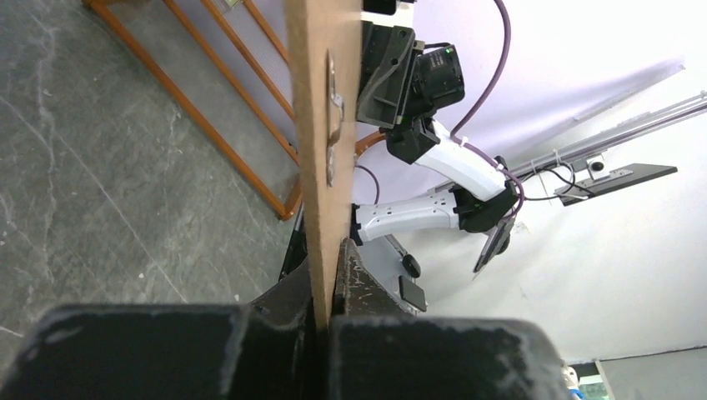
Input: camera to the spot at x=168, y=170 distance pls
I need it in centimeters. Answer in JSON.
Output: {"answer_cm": 57.8}
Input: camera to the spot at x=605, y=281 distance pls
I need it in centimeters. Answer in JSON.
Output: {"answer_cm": 142.4}
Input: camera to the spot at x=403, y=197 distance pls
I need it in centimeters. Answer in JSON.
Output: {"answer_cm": 107.3}
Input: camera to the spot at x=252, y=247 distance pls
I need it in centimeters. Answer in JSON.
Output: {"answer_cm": 66.8}
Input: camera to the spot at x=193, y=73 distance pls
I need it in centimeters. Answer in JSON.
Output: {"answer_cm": 69.0}
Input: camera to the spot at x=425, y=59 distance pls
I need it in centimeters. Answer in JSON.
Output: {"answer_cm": 43.7}
